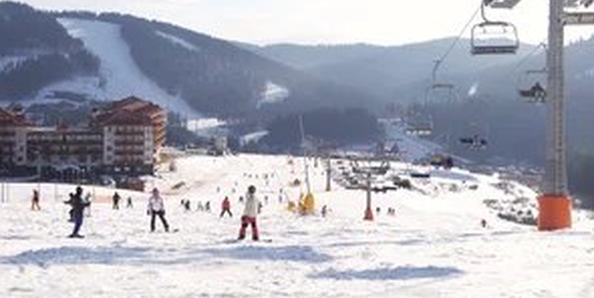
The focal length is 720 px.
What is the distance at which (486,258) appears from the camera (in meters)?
13.6

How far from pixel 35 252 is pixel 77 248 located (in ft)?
3.53

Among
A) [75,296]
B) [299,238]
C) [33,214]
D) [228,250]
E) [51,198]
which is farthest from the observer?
[51,198]

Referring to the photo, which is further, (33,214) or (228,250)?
(33,214)

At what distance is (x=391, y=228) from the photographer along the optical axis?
21.7m

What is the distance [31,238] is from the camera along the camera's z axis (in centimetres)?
1708

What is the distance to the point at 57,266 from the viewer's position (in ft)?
38.9

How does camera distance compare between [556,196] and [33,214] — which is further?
[33,214]

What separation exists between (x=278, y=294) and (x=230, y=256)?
4.30m

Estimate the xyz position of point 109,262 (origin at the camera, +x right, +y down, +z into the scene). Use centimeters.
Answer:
(-334, 204, 1263)

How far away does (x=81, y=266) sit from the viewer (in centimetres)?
1197

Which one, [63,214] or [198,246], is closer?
[198,246]

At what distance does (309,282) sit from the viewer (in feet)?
35.4

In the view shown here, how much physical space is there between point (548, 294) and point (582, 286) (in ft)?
3.18

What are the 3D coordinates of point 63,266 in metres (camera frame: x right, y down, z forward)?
(-3.95, 2.00, 11.88)

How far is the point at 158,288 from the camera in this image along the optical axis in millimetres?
9937

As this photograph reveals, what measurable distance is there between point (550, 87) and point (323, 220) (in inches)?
376

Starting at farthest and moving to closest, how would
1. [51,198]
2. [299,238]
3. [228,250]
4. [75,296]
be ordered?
[51,198]
[299,238]
[228,250]
[75,296]

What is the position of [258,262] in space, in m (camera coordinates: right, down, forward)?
(-0.70, 2.04, 13.02)

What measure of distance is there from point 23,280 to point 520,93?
19.0 m

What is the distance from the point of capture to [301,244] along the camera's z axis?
15994 millimetres

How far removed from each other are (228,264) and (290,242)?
4.15 m

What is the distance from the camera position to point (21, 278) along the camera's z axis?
410 inches
